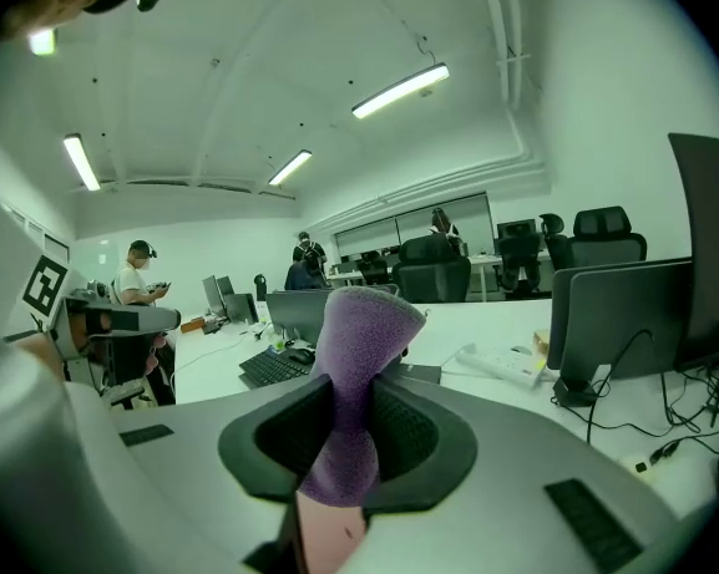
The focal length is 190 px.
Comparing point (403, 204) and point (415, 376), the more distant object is point (403, 204).
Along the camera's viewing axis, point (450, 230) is 2.4m out.
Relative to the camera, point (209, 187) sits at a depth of 3.1m.
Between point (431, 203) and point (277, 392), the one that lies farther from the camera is point (431, 203).
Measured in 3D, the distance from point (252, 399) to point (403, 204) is 3.8m.
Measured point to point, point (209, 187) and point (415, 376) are 4.9m apart.
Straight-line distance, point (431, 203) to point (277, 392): 3.8m.
